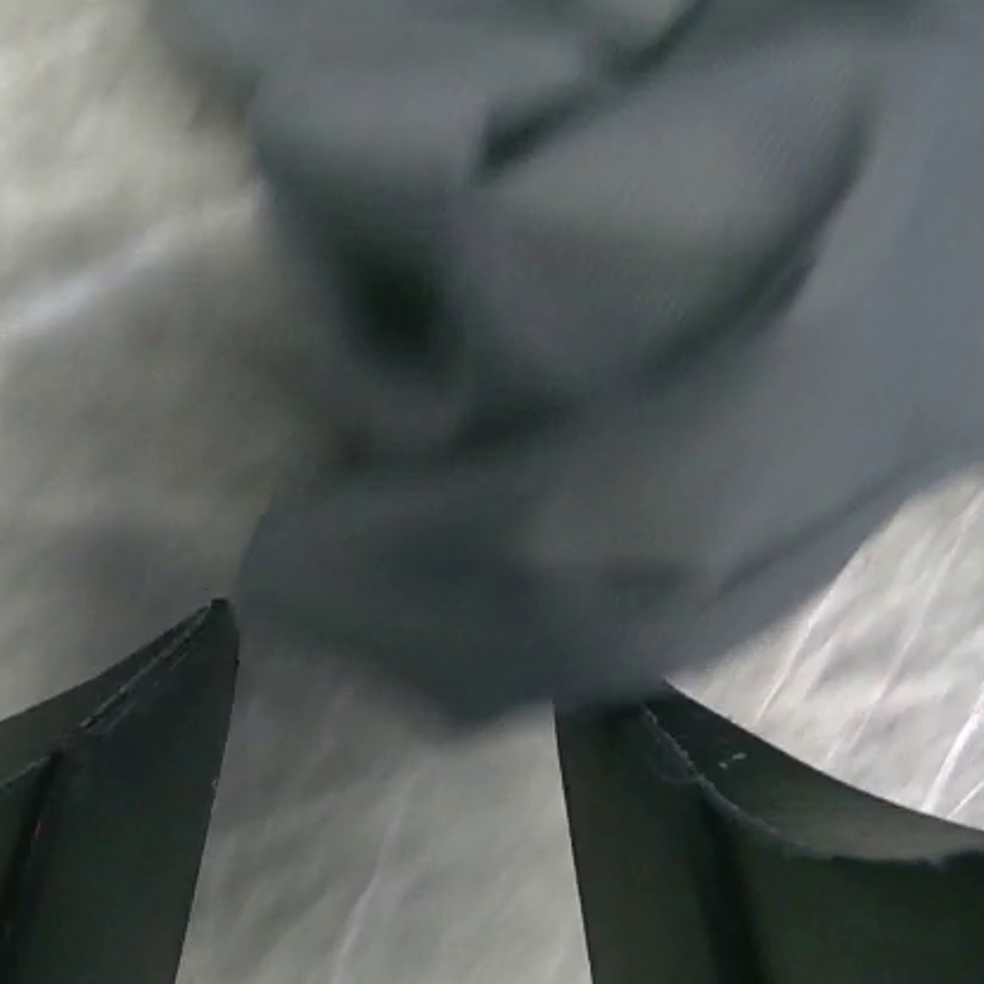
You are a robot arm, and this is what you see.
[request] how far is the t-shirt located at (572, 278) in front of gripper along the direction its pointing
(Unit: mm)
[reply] About 32 millimeters along the axis.
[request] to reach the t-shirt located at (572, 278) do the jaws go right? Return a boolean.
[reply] true
